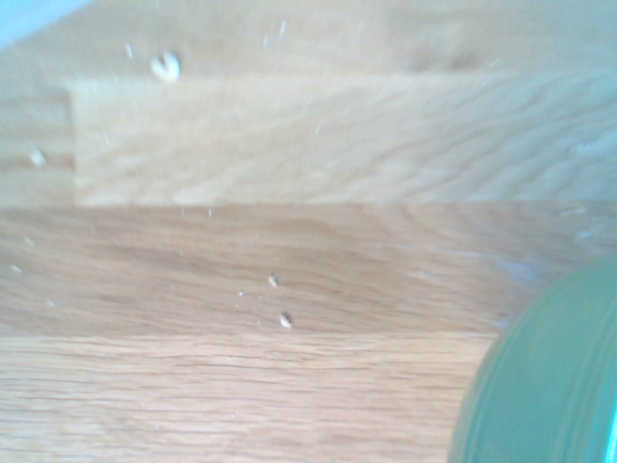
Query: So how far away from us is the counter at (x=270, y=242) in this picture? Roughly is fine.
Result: 23 centimetres
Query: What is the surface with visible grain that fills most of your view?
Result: It is a wooden surface made of joined strips, like a countertop or tabletop.
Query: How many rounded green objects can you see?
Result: There is one rounded green object.
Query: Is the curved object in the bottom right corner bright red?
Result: No, it's green.
